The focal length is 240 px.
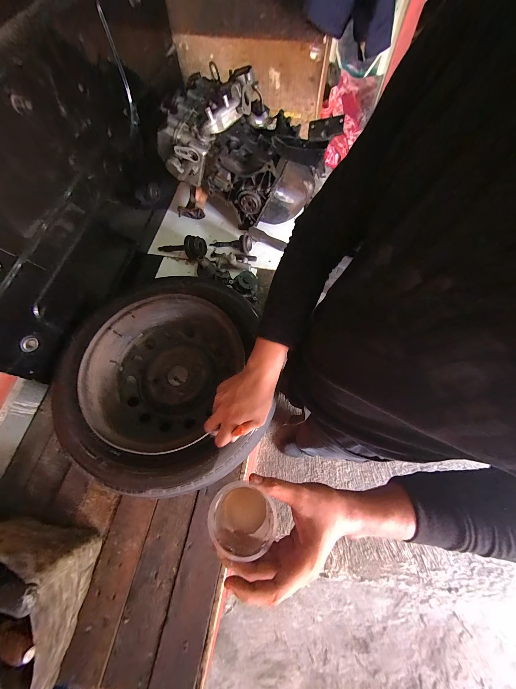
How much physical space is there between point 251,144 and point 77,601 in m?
1.25

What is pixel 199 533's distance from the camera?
581 mm

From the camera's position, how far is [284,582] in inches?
8.41

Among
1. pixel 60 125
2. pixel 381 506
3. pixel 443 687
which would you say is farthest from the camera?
pixel 443 687

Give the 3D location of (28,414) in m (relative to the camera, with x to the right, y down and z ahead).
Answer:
(-0.655, 0.199, 0.676)

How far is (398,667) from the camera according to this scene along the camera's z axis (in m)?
1.01

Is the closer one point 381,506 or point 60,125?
point 381,506

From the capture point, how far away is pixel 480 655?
1040 mm

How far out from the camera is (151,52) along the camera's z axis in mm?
833

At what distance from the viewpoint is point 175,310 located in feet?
2.15

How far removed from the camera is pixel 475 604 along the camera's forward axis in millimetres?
1091

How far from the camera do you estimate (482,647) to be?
1.07 m

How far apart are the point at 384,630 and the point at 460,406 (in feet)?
5.05

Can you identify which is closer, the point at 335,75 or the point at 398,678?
the point at 398,678

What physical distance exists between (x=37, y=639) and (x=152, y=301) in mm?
635

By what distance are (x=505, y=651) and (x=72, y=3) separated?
2.62 meters

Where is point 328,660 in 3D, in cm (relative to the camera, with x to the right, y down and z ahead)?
(30.6, 137.2, 102.9)

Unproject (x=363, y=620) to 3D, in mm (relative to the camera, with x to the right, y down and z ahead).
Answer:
(479, 1247, 1071)

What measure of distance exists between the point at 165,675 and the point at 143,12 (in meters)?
1.66

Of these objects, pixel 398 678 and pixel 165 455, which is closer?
pixel 165 455

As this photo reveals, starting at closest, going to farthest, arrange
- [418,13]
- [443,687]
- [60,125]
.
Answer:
[60,125]
[443,687]
[418,13]

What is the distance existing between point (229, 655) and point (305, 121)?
2.24 meters

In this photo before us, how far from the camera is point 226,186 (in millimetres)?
784
